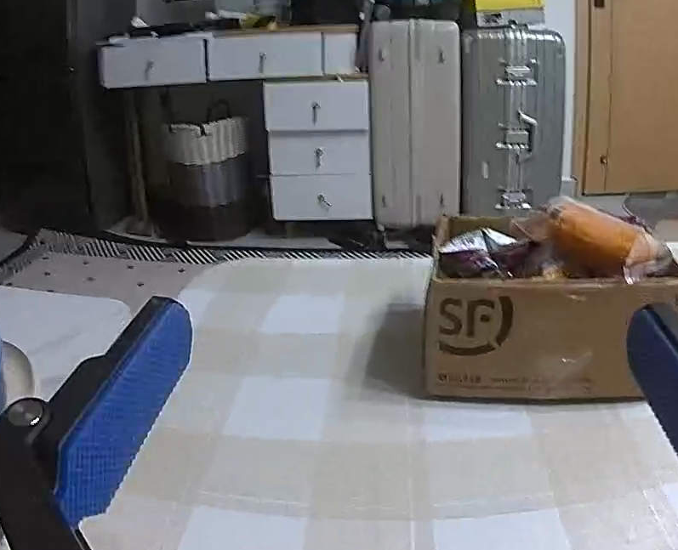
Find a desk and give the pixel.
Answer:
(339, 468)

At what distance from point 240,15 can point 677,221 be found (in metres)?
2.158

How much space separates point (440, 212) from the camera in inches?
81.54

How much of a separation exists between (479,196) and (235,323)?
5.401ft

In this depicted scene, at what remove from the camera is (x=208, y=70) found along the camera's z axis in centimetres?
178.7

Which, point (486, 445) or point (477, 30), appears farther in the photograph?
point (477, 30)

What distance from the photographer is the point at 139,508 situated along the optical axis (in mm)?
335

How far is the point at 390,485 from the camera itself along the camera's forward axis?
35.8 cm

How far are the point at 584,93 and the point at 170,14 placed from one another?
2.068 meters

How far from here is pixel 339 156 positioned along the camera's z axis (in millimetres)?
1998

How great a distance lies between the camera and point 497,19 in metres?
1.831

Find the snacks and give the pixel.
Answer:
[560,252]

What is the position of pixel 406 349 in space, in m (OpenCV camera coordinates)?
(0.065, 0.076, 0.520)

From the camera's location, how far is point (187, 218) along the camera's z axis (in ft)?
6.860

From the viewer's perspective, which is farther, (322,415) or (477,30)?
(477,30)

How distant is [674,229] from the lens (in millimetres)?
1999

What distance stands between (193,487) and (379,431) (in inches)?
6.02

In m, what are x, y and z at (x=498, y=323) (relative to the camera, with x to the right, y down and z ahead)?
(0.129, 0.043, 0.418)

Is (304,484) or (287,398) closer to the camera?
(304,484)

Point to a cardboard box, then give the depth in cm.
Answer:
(551, 341), 41.1 cm
